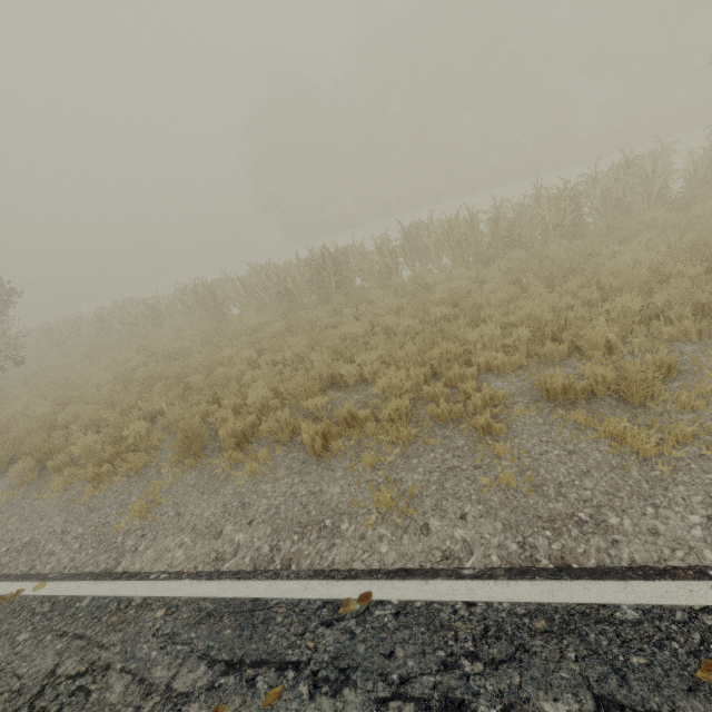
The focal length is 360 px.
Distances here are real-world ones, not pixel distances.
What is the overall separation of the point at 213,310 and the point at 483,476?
1310 centimetres

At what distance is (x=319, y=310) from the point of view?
10.2 metres

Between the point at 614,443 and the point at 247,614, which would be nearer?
the point at 247,614

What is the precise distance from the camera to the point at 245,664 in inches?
109

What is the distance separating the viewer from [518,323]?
20.5ft

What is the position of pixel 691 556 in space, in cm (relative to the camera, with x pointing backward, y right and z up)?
(-264, 249, -149)

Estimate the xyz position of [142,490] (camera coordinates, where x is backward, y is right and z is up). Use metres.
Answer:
(-5.65, -3.38, -2.13)

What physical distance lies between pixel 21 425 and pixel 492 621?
10.8 meters

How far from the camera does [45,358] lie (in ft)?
58.5

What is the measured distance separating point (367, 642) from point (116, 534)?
4059 millimetres

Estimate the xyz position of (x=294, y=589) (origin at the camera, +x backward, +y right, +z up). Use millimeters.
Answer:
(-3236, -561, -2119)

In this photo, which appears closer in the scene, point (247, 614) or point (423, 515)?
point (247, 614)

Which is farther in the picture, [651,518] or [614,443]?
[614,443]

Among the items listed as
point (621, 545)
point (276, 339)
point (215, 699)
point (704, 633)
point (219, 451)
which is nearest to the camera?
point (704, 633)

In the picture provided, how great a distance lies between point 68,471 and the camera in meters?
6.68

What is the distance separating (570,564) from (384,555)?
1555 mm

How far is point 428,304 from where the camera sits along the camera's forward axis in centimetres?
830

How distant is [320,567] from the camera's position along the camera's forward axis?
11.4 feet

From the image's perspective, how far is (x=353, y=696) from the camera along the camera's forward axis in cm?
238

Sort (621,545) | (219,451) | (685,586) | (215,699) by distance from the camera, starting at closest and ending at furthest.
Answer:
(685,586)
(215,699)
(621,545)
(219,451)

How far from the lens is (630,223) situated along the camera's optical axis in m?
8.93
